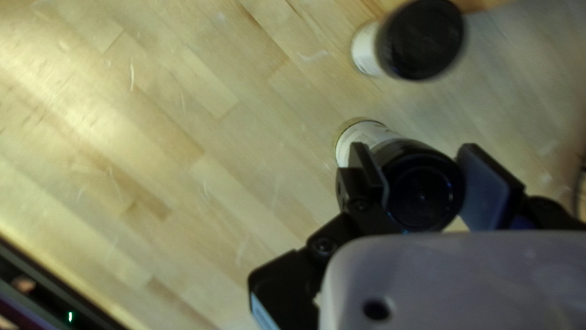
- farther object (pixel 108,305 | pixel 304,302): pixel 108,305
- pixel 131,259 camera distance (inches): 13.0
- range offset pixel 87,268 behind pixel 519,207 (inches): 8.3
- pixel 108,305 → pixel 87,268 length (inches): 1.9
